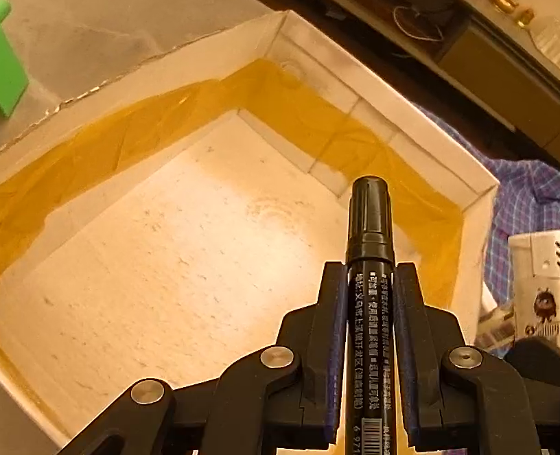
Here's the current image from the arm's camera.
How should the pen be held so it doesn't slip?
Firmly, around the middle of its barrel.
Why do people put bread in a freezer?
Freezing bread slows staling and mould, so it keeps for longer.
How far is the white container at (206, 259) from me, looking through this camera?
Approximately 302 mm.
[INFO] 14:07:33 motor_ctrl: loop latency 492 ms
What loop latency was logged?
The logged loop latency was 492 ms.
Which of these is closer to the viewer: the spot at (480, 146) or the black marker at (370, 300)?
The black marker at (370, 300).
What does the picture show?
A black gripper holds a black marker over an empty, shallow white box with brown tape along its inner walls.
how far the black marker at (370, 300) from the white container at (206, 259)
Approximately 204 mm.
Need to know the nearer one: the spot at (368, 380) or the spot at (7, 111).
The spot at (368, 380).
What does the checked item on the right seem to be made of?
Woven fabric.
